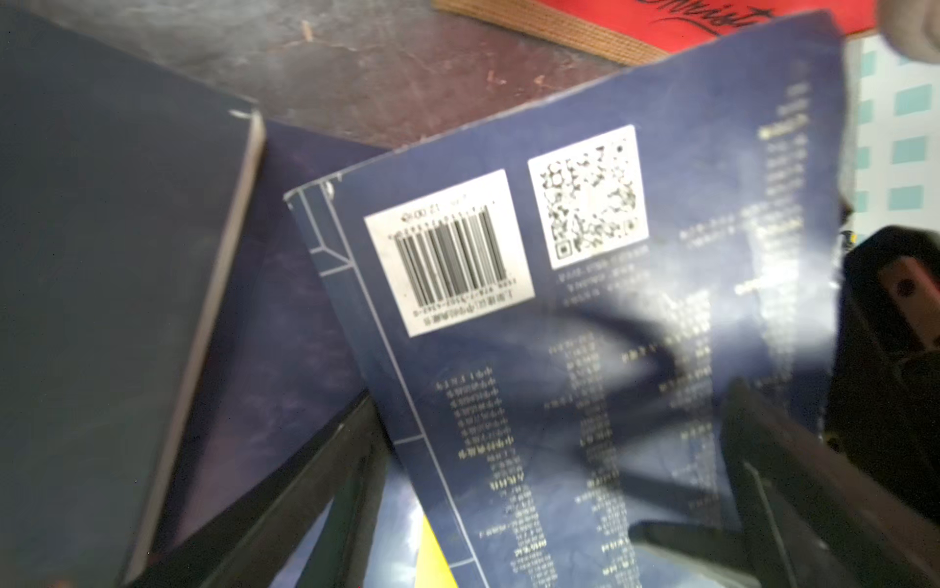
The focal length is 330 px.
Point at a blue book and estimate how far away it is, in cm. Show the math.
Position in the image: (575, 262)
Edges: (385, 426), (834, 270)
Apparent span = √((834 − 385)² + (426 − 270)²) = 475 px
True span ≈ 12.4 cm
Depth = focal length × true span / apparent span = 330 × 12.4 / 475 = 8.6 cm
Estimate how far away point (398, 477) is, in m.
0.11
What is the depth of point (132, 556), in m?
0.09
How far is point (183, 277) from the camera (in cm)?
8.8
